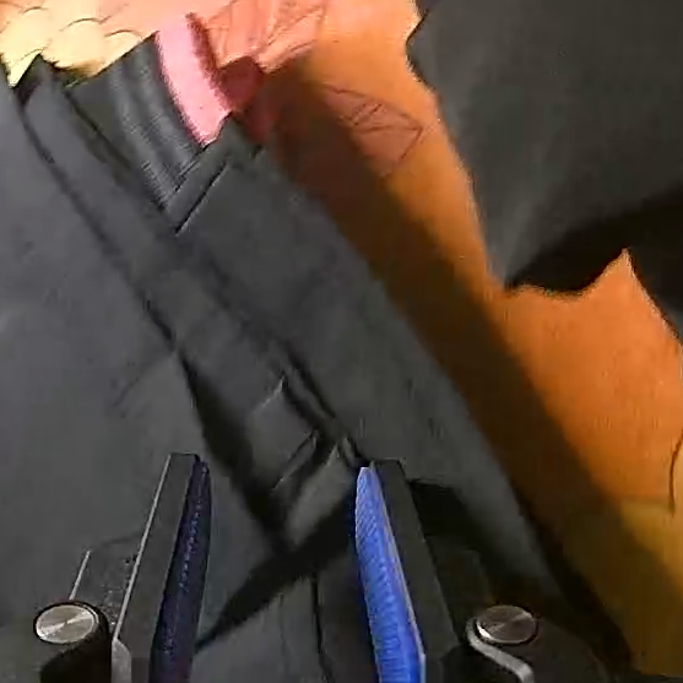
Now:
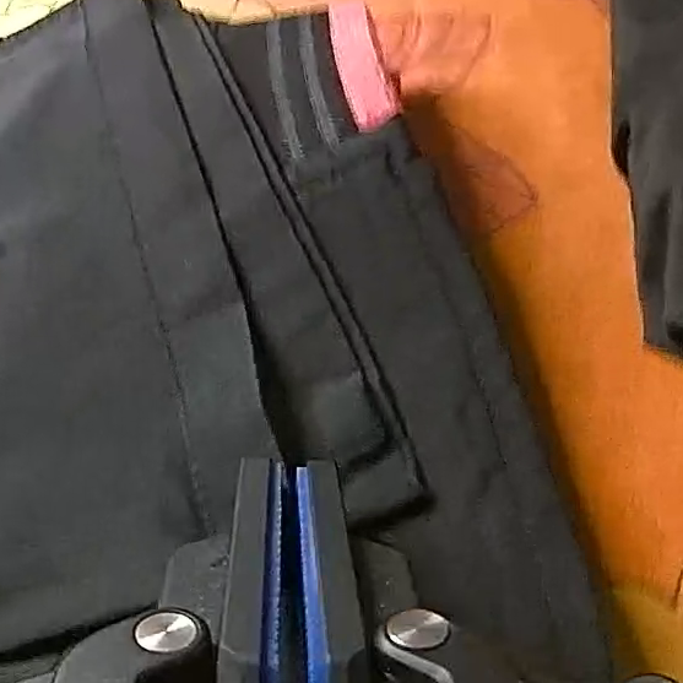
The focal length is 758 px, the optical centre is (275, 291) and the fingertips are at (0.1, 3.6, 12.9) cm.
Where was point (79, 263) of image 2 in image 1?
[35, 361]
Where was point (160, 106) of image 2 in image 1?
[49, 191]
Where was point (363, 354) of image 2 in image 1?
[282, 363]
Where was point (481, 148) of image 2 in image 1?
[353, 97]
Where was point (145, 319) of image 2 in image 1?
[100, 393]
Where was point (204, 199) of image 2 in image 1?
[110, 264]
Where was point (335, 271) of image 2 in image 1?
[237, 288]
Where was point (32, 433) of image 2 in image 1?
[52, 524]
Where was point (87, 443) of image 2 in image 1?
[94, 519]
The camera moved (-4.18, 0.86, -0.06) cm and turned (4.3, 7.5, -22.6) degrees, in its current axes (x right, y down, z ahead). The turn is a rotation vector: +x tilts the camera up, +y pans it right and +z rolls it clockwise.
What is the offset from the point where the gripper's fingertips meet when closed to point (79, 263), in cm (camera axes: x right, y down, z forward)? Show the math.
In image 1: (35, 361)
Lens distortion: small
With the camera's turn undone = (35, 361) rotated by (-4.3, -7.5, 22.6) degrees = (-99, 299)
Parallax in x = -99 - 79 = -178 px
Pixels from centre = -99 - 275 = -374 px
Depth = (focal length * move right - pixels from centre * move ahead) / parallax = (758 * (-4.18) - (-374) * (-0.06)) / (-178) = (-3168.44 - 22.44) / (-178) = -3190.88 / (-178) = 17.9 cm
Right of the camera = (x - centre x) * depth / focal length = (79 - 275) * 17.9 / 758 = -4.6 cm
Down from the camera = (y - centre y) * depth / focal length = (263 - 291) * 17.9 / 758 = -0.7 cm
Offset = (right, down, depth) - fingertips = (-4.6, -0.7, 17.9) - (0.1, 3.6, 12.9) = (-4.7, -4.3, 5.0) cm
If I closed now, would that point be between the fingertips? no
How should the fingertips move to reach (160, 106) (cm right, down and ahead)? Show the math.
In image 1: (49, 191)
Lens distortion: small
With the camera's turn undone = (49, 191) rotated by (-4.3, -7.5, 22.6) degrees = (-10, 143)
Parallax in x = -10 - 160 = -170 px
Pixels from centre = -10 - 275 = -285 px
Depth = (focal length * move right - pixels from centre * move ahead) / parallax = (758 * (-4.18) - (-285) * (-0.06)) / (-170) = (-3168.44 - 17.1) / (-170) = -3185.54 / (-170) = 18.7 cm
Right of the camera = (x - centre x) * depth / focal length = (160 - 275) * 18.7 / 758 = -2.8 cm
Down from the camera = (y - centre y) * depth / focal length = (106 - 291) * 18.7 / 758 = -4.6 cm
Offset = (right, down, depth) - fingertips = (-2.8, -4.6, 18.7) - (0.1, 3.6, 12.9) = (-2.9, -8.2, 5.8) cm
If I closed now, would that point be between the fingertips? no
